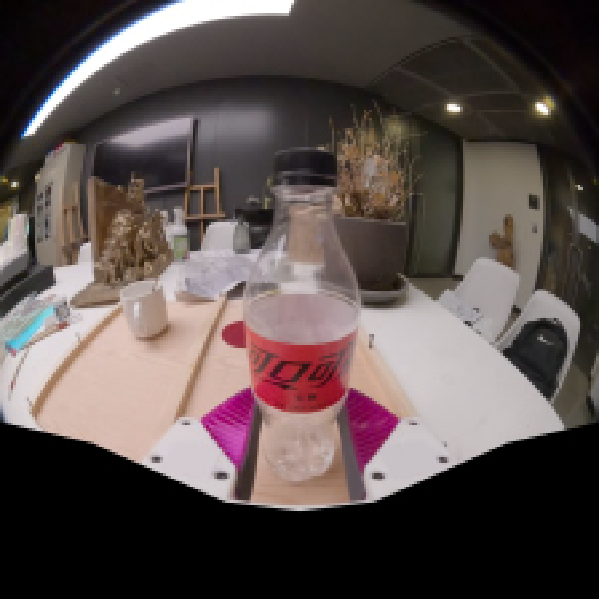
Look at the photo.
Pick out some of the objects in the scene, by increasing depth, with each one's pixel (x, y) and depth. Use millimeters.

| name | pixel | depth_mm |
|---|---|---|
| wooden board | [118, 391] | 228 |
| white mug | [143, 303] | 324 |
| red round disc | [233, 332] | 402 |
| gray plant pot | [375, 250] | 513 |
| bronze sculpture | [135, 247] | 619 |
| white chair | [490, 287] | 998 |
| white chair | [217, 236] | 1754 |
| black television | [156, 153] | 1788 |
| wooden easel | [201, 217] | 2186 |

